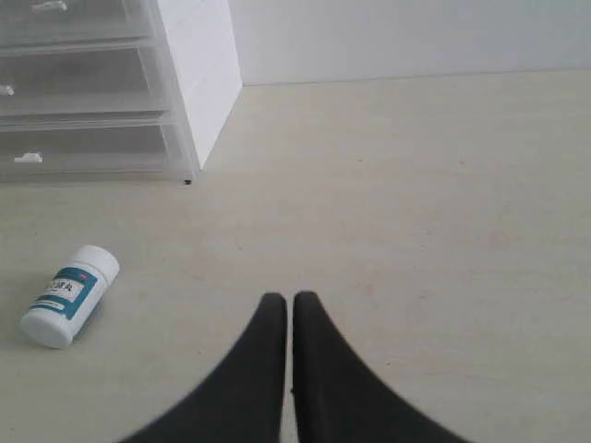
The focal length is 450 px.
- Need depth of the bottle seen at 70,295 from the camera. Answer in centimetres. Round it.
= 33
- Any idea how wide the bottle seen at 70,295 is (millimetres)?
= 37
